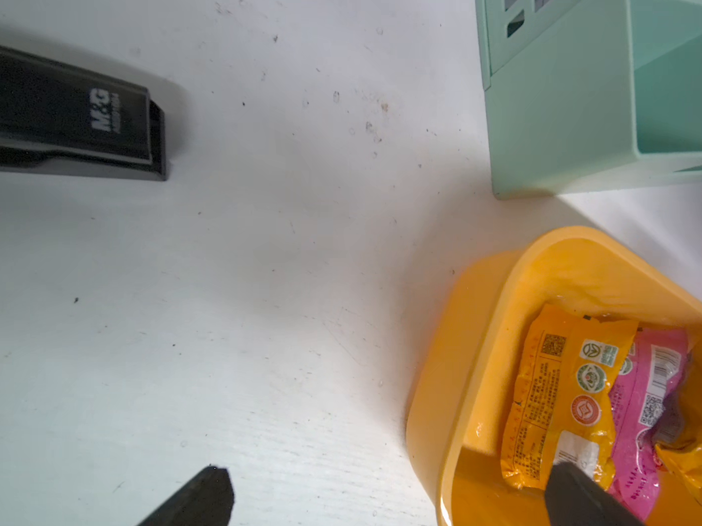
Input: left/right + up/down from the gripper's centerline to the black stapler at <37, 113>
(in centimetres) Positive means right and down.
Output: -11.5, -8.7
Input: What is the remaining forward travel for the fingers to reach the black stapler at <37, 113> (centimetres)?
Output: 5.8
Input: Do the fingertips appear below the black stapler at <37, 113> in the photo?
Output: yes
